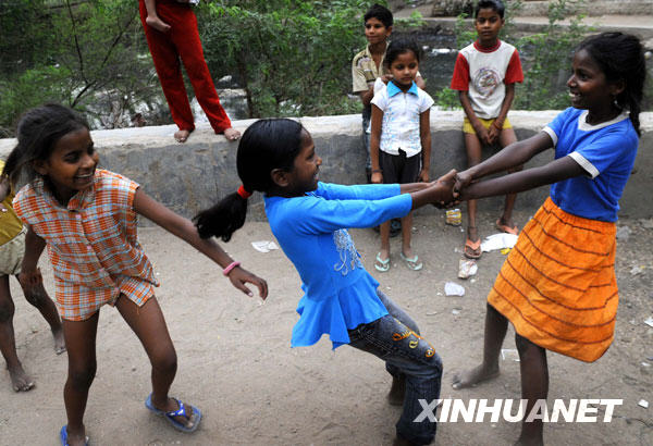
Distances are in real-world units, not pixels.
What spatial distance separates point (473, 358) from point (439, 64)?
799 centimetres

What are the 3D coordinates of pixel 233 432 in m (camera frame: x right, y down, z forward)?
(-0.44, 0.99, 2.35)

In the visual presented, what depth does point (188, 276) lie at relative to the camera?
3582mm

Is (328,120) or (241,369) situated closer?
(241,369)

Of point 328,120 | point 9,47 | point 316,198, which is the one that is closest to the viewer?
point 316,198

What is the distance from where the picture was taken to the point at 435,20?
1323cm

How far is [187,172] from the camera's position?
13.1 feet

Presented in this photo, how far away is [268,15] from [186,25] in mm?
1596

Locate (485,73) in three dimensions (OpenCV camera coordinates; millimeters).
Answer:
(1185, -1112, 3686)

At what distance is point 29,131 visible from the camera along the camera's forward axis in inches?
70.1

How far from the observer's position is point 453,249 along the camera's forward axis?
12.4 ft

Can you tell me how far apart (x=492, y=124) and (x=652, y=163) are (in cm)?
123

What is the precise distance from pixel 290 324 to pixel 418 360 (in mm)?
1277

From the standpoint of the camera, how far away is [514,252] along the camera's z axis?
2158 millimetres

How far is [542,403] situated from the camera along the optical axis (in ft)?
6.77

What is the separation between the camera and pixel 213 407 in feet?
8.19

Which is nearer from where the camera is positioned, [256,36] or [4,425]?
[4,425]

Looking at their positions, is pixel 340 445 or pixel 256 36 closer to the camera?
pixel 340 445

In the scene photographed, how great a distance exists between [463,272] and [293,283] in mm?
1185

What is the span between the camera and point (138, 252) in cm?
210

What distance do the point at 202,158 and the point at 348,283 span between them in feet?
8.09

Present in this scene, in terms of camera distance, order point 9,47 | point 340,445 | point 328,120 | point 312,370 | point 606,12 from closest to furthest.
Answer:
1. point 340,445
2. point 312,370
3. point 328,120
4. point 9,47
5. point 606,12

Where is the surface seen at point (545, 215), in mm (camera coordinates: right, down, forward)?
(900, -29, 2035)
